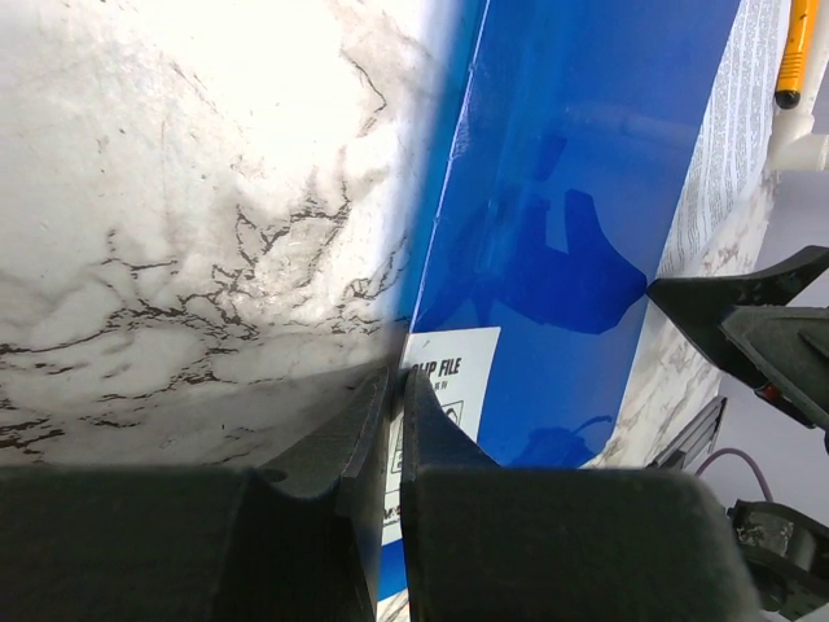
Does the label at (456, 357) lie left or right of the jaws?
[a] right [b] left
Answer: [a]
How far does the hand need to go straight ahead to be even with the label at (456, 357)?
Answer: 0.019 meters
